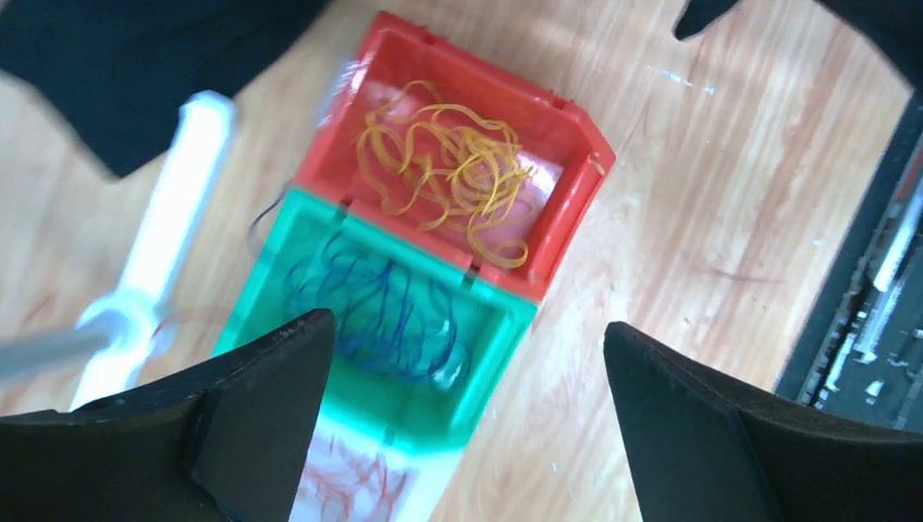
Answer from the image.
Sorting detections by x descending, would the black garment near x=117, y=57 come after or before an object sitting exactly at the image centre?
[A] before [B] after
[B]
Say someone nudges the black garment near x=117, y=57 straight away from the middle of the picture. Would it slide left or right?
[A] left [B] right
[A]
